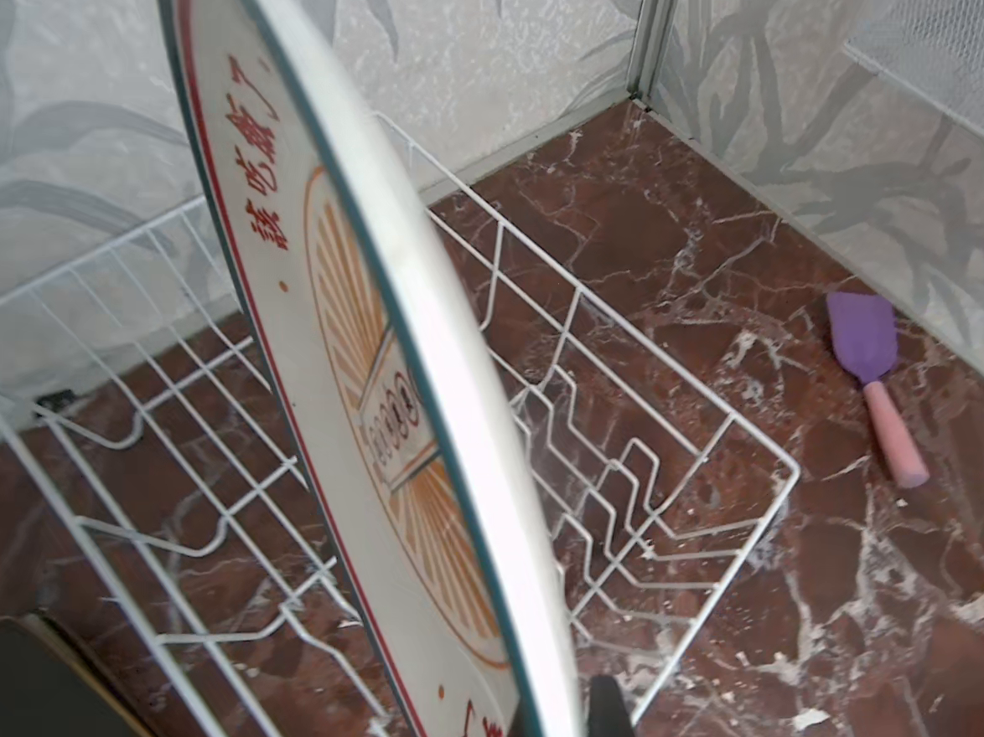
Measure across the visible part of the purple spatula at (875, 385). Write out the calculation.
Physical size ≈ 19.4 cm
Edges: (855, 294), (897, 484)
Size in the image = √((897 - 855)² + (484 - 294)²) = 195 px
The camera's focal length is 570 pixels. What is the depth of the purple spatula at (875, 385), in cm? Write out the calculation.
Distance = focal length × physical size / size in the image = 570 × 19.4 / 195 = 56.7 cm
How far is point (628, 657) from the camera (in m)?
0.417
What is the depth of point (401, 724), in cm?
37.6
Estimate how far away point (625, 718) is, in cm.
8.2
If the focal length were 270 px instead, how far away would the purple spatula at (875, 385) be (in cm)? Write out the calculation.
Distance = focal length × physical size / size in the image = 270 × 19.4 / 195 = 26.9 cm
